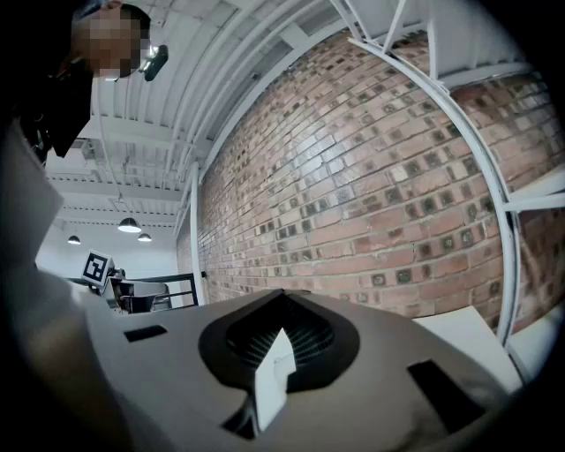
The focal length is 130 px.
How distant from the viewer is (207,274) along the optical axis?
1579 mm

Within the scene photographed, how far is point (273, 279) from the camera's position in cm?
69.3

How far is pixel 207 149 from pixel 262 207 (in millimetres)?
1842

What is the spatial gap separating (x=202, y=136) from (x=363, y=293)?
2.599 meters

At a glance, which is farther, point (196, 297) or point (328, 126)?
point (196, 297)

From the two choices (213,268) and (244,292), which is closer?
(244,292)

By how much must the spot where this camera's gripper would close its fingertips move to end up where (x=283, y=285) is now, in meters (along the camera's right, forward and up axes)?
(0.008, 0.531, -0.258)

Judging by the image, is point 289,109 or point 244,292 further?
point 244,292

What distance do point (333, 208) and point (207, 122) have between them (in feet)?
7.018

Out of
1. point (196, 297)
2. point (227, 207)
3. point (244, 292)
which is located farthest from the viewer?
point (196, 297)

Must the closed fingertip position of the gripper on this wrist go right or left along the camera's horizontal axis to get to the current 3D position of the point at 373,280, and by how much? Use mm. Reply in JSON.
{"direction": "right", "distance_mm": 303}

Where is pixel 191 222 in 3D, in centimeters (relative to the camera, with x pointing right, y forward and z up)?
(-121.2, 154.3, 2.8)

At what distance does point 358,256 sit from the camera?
410 mm

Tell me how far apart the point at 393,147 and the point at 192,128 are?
6.491 ft

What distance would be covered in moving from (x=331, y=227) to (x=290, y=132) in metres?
0.550

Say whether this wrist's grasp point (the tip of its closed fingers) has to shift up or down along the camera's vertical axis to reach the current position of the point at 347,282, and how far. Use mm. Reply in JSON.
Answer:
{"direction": "down", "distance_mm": 155}

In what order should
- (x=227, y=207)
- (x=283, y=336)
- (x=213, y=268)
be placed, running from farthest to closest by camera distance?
(x=213, y=268) → (x=227, y=207) → (x=283, y=336)

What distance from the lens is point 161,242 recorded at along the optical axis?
3.533 metres

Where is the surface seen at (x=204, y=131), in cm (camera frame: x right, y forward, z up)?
(-121.0, 162.0, 141.1)

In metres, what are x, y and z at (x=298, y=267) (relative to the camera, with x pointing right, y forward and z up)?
(0.069, 0.581, -0.197)

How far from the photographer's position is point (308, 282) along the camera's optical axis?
1.775 ft

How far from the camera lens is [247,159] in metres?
0.928

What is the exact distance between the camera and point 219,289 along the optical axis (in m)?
1.260

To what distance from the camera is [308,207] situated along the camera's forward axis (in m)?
0.559

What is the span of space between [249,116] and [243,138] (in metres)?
0.225

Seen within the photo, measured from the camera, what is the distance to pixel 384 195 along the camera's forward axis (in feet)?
1.181

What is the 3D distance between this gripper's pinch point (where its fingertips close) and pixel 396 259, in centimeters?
42.0
